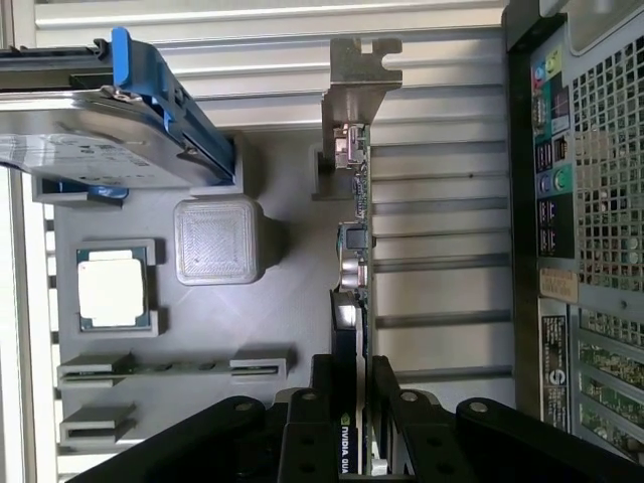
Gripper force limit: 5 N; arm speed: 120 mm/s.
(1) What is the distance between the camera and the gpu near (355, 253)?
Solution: ~15.9 cm.
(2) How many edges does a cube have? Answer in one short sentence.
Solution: A cube has twelve edges.
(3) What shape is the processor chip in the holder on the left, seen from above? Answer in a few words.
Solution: roughly square
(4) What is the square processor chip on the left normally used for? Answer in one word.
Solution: Computing
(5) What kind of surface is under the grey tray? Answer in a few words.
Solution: a ridged metal surface
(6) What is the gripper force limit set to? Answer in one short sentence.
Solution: The gripper force limit is set to 5 N.
